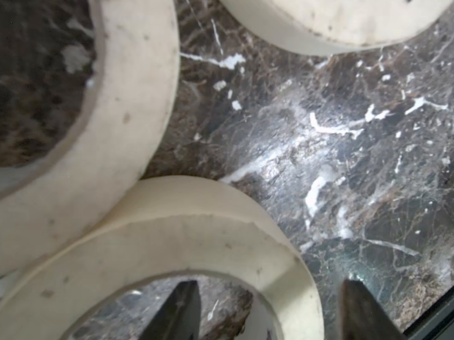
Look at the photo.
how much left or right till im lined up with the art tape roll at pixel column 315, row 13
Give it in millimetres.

Right: 14 mm

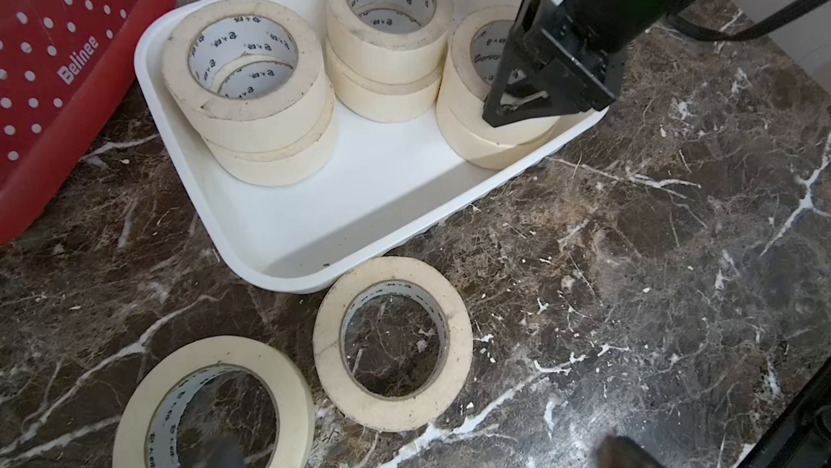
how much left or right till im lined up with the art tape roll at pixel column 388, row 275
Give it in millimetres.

Left: 24 mm

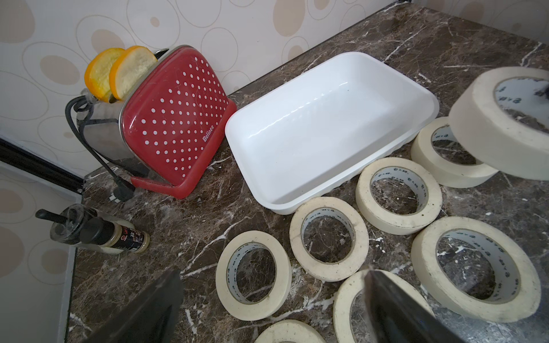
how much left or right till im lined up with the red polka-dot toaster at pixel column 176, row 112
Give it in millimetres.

Left: 177 mm

